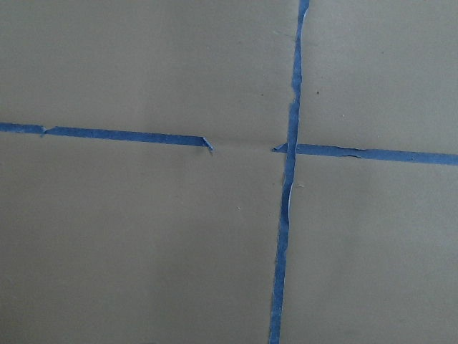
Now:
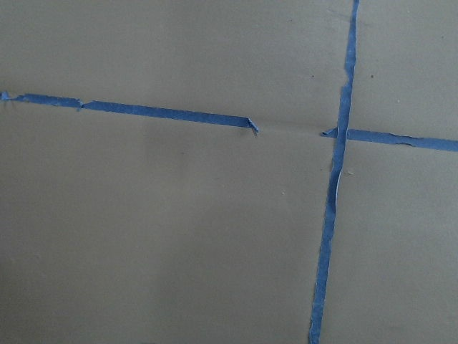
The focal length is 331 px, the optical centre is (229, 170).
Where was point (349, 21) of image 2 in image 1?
[294, 40]
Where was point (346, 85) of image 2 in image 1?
[294, 102]
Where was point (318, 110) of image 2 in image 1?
[269, 127]
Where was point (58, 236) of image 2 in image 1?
[27, 259]
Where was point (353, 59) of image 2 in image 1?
[299, 76]
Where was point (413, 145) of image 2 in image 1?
[359, 157]
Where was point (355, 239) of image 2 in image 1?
[308, 249]
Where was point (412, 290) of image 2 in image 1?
[364, 295]
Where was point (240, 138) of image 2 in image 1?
[196, 157]
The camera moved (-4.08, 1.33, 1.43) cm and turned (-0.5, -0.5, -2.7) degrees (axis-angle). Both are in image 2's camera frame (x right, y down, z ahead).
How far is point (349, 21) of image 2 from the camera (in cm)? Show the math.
In image 1: (294, 40)
Lens distortion: small
Corrected for the turn = (294, 40) rotated by (0.5, 0.5, 2.7) degrees = (303, 40)
Disparity in x = 303 − 349 = -46 px
Pixels from centre = 303 − 229 = 74 px
Depth = (focal length × move right − pixels from centre × move ahead) ÷ disparity = (331 × (-4.08) − 74 × 1.43) ÷ (-46) = (-1350.48 − 105.82) ÷ (-46) = -1456.3 ÷ (-46) = 31.7 cm
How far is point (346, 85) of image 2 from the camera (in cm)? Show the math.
In image 1: (294, 102)
Lens distortion: small
Corrected for the turn = (294, 102) rotated by (0.5, 0.5, 2.7) degrees = (300, 102)
Disparity in x = 300 − 346 = -46 px
Pixels from centre = 300 − 229 = 71 px
Depth = (focal length × move right − pixels from centre × move ahead) ÷ disparity = (331 × (-4.08) − 71 × 1.43) ÷ (-46) = (-1350.48 − 101.53) ÷ (-46) = -1452.01 ÷ (-46) = 31.6 cm
